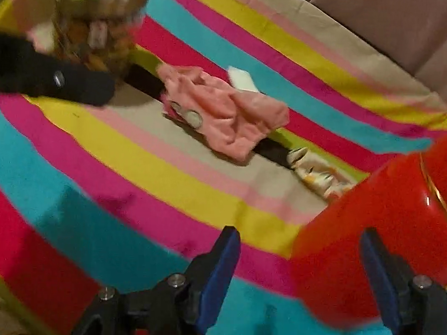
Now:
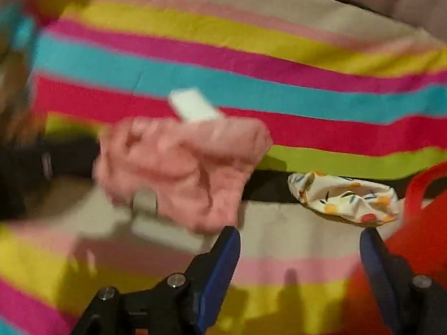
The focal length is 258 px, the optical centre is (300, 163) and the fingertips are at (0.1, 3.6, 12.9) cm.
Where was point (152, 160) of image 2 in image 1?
[207, 97]
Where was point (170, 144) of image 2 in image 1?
[222, 92]
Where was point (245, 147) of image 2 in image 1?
[270, 115]
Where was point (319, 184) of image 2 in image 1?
[308, 157]
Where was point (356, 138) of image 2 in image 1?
[348, 153]
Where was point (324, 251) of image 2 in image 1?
[294, 204]
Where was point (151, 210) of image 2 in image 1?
[194, 125]
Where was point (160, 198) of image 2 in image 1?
[204, 121]
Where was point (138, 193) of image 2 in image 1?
[191, 111]
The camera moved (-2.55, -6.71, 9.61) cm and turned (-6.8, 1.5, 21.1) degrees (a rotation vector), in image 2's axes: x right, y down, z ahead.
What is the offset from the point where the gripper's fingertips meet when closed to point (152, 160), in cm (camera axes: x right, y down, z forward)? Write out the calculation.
Match in image 1: (207, 97)
Lens distortion: large, but it mostly cancels out here
Without the rotation = (207, 97) rotated by (6.8, -1.5, -21.1) degrees = (172, 104)
Shift in y = 104 - 160 = -56 px
Pixels from centre = 104 - 163 = -59 px
Depth = (focal length * move down - pixels from centre * move ahead) / shift = (258 * (-6.71) - (-59) * 9.61) / (-56) = (-1731.18 - (-566.99)) / (-56) = -1164.19 / (-56) = 20.8 cm
Right of the camera ≈ -13.6 cm
Down from the camera ≈ -0.3 cm
From the fingertips = (right, down, depth) - fingertips = (-13.6, -0.3, 20.8) - (0.1, 3.6, 12.9) = (-13.7, -3.9, 7.9) cm
Between the fingers? no
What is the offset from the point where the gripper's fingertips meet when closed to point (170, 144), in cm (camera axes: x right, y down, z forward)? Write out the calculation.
Match in image 1: (222, 92)
Lens distortion: large, but it mostly cancels out here
Without the rotation = (222, 92) rotated by (6.8, -1.5, -21.1) degrees = (185, 94)
Shift in y = 94 - 144 = -50 px
Pixels from centre = 94 - 163 = -69 px
Depth = (focal length * move down - pixels from centre * move ahead) / shift = (258 * (-6.71) - (-69) * 9.61) / (-50) = (-1731.18 - (-663.09)) / (-50) = -1068.09 / (-50) = 21.4 cm
Right of the camera ≈ -11.9 cm
Down from the camera ≈ -1.7 cm
From the fingertips = (right, down, depth) - fingertips = (-11.9, -1.7, 21.4) - (0.1, 3.6, 12.9) = (-12.0, -5.3, 8.5) cm
Between the fingers? no
